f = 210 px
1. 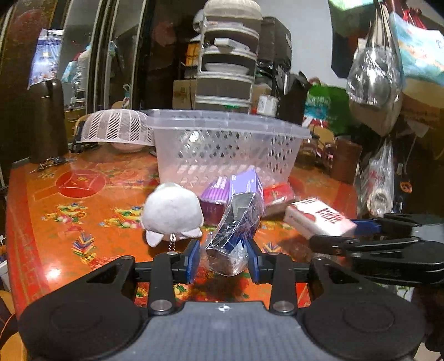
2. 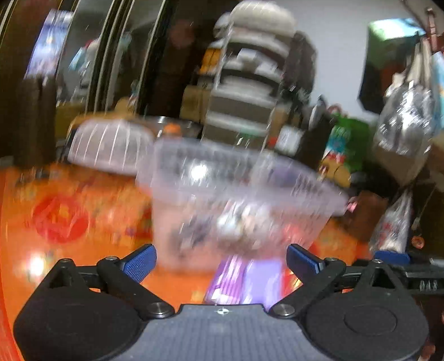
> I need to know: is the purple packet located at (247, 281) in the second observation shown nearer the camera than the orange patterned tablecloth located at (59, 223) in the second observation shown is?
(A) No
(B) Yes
(B) Yes
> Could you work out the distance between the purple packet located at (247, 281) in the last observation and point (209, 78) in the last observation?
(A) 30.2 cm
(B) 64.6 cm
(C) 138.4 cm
(C) 138.4 cm
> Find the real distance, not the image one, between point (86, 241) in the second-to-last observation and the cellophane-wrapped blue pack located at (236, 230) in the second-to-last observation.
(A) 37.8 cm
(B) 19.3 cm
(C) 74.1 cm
(B) 19.3 cm
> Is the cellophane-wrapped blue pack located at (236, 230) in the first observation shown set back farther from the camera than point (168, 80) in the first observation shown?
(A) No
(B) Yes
(A) No
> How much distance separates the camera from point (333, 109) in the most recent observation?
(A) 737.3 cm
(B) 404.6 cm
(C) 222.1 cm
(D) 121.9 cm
(D) 121.9 cm
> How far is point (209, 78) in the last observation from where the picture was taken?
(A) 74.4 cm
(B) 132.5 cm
(B) 132.5 cm
